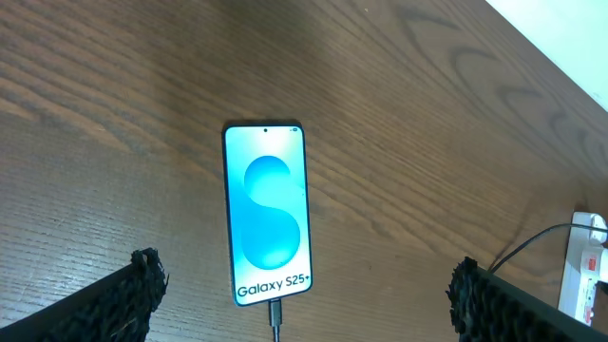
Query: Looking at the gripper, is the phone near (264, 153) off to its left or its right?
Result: left
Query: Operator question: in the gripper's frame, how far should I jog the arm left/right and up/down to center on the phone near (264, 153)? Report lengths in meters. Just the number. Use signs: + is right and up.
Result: -0.037, -0.034
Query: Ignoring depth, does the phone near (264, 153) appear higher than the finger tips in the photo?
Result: yes
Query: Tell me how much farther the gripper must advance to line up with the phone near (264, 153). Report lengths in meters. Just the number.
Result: 0.181
